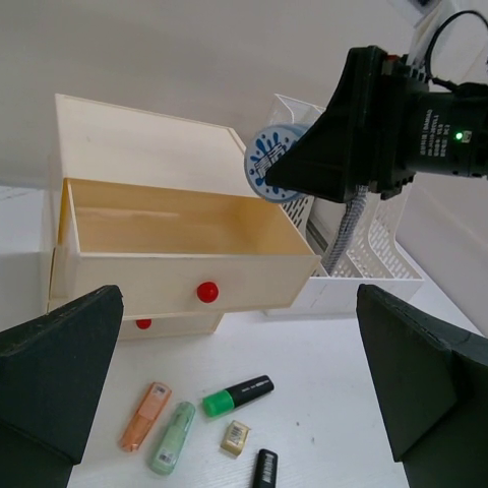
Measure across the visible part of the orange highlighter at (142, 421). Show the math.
Physical size ≈ 8.3 cm
Endpoints: (125, 451), (164, 384)
Size in the image = √((164 − 125)² + (451 − 384)²) = 78 px
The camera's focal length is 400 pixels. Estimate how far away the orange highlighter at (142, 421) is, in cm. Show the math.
Depth = focal length × physical size / size in the image = 400 × 8.3 / 78 = 42.6 cm
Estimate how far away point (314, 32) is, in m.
0.71
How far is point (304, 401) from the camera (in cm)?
55.2
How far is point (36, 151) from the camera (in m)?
0.67
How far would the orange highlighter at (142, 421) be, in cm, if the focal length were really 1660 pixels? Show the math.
Depth = focal length × physical size / size in the image = 1660 × 8.3 / 78 = 176.6 cm
